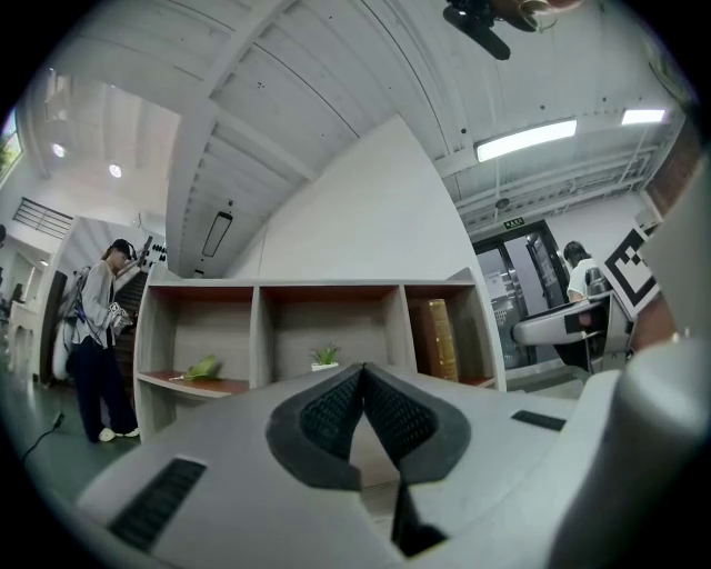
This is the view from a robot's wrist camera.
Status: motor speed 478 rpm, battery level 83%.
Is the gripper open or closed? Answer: The gripper looks closed, with its fingertips meeting.
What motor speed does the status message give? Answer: 478 rpm
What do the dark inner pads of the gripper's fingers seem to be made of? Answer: Black textured rubber or plastic
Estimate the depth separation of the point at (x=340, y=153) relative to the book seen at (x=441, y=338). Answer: 104.7 cm
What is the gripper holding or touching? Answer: It doesn't appear to be holding anything.
